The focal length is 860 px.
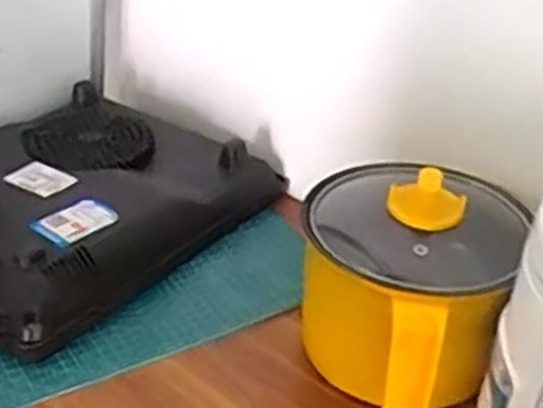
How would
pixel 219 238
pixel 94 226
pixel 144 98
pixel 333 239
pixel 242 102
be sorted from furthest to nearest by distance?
pixel 242 102
pixel 144 98
pixel 219 238
pixel 94 226
pixel 333 239

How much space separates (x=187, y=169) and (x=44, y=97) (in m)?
0.273

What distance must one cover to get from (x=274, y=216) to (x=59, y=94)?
1.089 feet

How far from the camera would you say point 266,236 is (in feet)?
2.834

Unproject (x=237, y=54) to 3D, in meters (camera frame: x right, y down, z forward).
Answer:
(-0.045, -0.198, 1.174)

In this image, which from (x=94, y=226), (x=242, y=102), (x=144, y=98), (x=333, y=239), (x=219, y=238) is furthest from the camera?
(x=242, y=102)

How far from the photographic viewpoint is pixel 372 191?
673 millimetres

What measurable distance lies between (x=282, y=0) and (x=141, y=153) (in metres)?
0.409

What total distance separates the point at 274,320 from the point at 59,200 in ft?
0.763

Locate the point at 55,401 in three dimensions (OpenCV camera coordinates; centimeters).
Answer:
(-16.6, 15.2, 65.4)

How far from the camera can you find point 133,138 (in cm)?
85.4

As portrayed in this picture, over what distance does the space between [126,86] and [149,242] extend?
0.306m

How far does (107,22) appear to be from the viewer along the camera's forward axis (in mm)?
936

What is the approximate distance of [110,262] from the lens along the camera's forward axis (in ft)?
2.530

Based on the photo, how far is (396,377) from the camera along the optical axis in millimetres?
566

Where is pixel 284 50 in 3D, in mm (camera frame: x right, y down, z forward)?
(19, -214, 1236)

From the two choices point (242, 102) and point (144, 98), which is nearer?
point (144, 98)

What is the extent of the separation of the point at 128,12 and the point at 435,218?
1.609ft

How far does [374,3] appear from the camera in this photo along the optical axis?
1284 millimetres

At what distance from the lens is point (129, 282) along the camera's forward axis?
786 mm

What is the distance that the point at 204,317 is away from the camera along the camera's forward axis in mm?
774

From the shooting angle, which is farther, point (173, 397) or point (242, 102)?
point (242, 102)

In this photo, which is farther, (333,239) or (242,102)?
(242,102)
